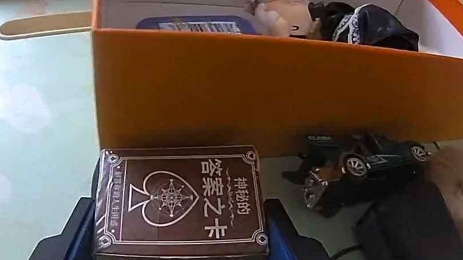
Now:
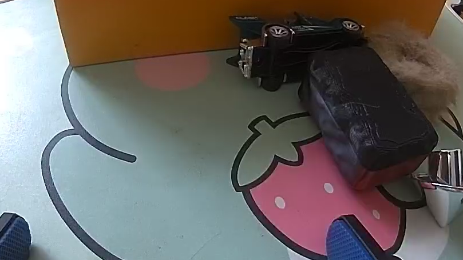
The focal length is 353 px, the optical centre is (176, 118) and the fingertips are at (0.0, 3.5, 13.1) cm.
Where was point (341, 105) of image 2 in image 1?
out of view
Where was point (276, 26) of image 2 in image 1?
[353, 158]
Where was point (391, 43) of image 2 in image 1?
[451, 175]
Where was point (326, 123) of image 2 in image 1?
out of view
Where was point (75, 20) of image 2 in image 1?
[117, 111]
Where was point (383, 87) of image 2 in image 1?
[443, 238]
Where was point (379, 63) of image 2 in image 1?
[441, 204]
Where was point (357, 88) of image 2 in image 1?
[423, 241]
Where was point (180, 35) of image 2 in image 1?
[234, 136]
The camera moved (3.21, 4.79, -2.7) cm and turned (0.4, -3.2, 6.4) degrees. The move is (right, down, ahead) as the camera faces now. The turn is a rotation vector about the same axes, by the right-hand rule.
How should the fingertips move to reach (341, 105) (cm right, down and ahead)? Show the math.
Match in image 1: out of view, so can't triangulate
Depth ≈ 12.0 cm
Right of the camera ≈ 6.1 cm
Down from the camera ≈ -0.4 cm
Offset = (right, down, depth) - fingertips = (6.1, -0.4, 12.0) - (0.0, 3.5, 13.1) = (6.1, -3.9, -1.1) cm
Between the fingers? no
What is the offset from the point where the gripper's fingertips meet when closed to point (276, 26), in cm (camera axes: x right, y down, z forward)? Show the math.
Match in image 1: (353, 158)
Lens distortion: noticeable, but triangulation still works here
Without the rotation = (353, 158) rotated by (-0.4, 3.2, -6.4) degrees = (382, 140)
Parallax in y = 140 - 26 = 114 px
Pixels from centre = 140 - 118 = 22 px
Depth = (focal length * move down - pixels from centre * move ahead) / parallax = (353 * 4.79 - 22 * (-2.7)) / 114 = (1690.87 - (-59.4)) / 114 = 1750.27 / 114 = 15.4 cm
Right of the camera ≈ 4.6 cm
Down from the camera ≈ -4.2 cm
Offset = (right, down, depth) - fingertips = (4.6, -4.2, 15.4) - (0.0, 3.5, 13.1) = (4.6, -7.7, 2.3) cm
Between the fingers? no
